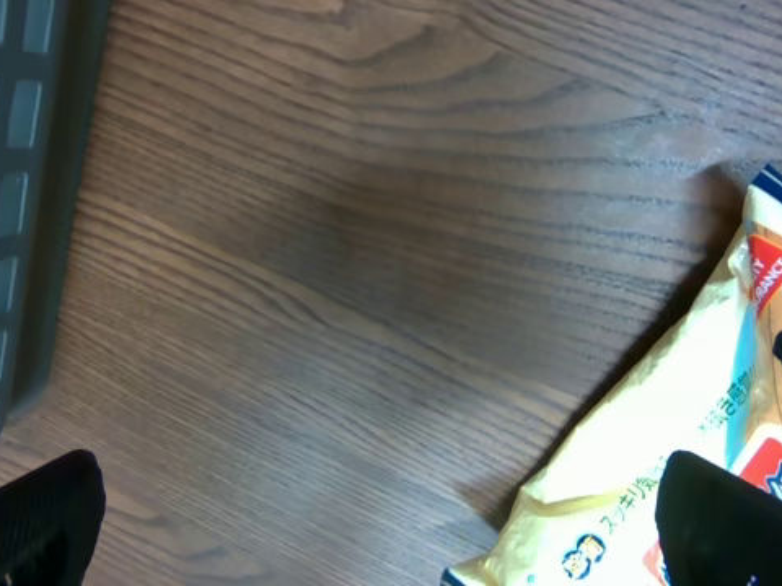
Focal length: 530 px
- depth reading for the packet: 190mm.
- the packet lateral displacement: 141mm right.
